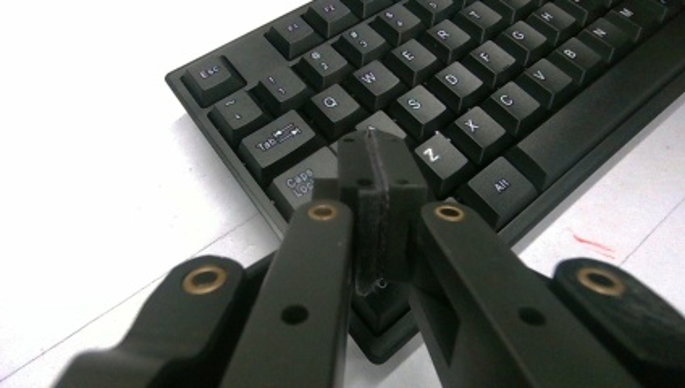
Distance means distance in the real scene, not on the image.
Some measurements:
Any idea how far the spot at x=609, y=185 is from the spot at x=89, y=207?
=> Around 194 mm.
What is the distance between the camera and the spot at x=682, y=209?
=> Around 127 mm.
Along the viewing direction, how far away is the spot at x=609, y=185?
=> Around 131 mm.
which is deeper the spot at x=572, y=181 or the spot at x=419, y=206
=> The spot at x=572, y=181.
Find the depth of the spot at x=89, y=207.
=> Around 128 mm.
